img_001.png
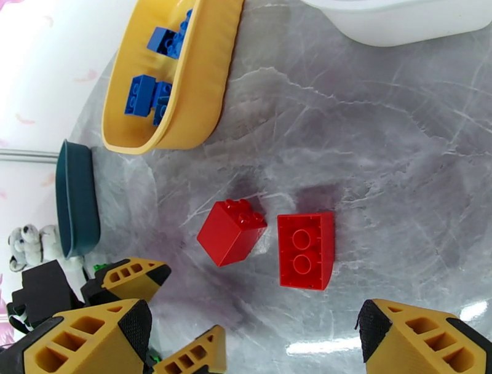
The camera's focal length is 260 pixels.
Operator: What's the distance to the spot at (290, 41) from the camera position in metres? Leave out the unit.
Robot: 0.187
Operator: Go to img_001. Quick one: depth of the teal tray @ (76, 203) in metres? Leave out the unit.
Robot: 0.392
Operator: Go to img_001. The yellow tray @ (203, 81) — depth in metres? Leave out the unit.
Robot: 0.194
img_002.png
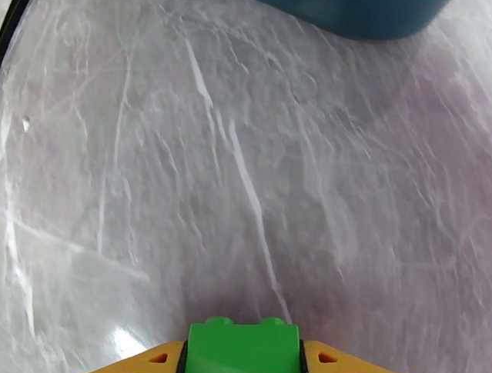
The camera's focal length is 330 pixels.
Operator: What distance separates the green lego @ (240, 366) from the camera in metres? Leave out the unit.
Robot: 0.072
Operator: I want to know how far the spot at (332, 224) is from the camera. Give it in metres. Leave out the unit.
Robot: 0.103
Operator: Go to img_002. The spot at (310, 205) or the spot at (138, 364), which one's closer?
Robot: spot at (138, 364)
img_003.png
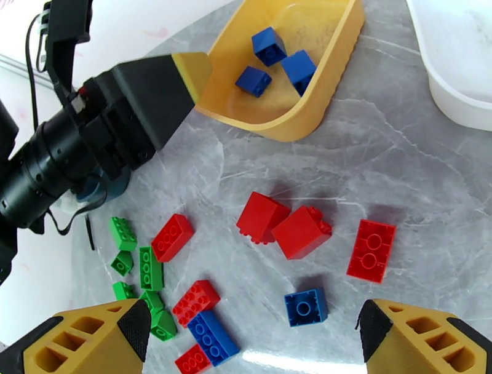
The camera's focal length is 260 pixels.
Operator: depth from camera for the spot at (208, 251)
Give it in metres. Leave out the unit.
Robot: 0.307
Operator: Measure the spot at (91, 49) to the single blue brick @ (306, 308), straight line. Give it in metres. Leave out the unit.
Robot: 0.735
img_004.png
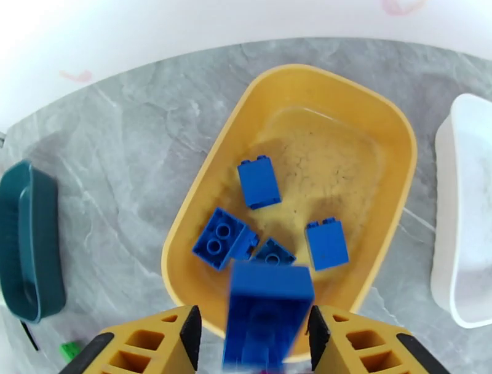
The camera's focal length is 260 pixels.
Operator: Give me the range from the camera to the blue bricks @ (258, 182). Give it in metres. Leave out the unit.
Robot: 0.235
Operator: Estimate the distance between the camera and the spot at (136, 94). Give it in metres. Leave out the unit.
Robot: 0.324
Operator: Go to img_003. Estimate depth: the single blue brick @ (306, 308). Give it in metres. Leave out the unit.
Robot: 0.213
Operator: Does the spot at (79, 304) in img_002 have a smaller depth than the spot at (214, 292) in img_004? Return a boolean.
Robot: True
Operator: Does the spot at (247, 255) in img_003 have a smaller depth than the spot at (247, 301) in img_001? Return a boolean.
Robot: False
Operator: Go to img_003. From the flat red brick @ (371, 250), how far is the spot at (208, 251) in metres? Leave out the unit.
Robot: 0.191
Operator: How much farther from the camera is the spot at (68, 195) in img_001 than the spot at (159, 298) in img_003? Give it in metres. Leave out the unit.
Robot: 0.050
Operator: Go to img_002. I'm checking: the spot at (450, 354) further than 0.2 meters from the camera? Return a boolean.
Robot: False
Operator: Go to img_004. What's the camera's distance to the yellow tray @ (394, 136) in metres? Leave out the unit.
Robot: 0.216
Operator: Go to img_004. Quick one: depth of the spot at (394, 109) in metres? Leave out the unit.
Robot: 0.197
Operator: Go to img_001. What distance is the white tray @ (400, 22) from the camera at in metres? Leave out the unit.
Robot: 0.100
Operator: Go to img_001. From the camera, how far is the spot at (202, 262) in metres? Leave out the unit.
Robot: 0.244
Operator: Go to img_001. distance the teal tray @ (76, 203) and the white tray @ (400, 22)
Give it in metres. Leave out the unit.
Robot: 0.511
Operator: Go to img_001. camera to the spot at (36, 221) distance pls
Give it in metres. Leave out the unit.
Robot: 0.592
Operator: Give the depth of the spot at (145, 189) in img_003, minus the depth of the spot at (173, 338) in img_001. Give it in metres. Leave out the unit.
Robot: 0.127
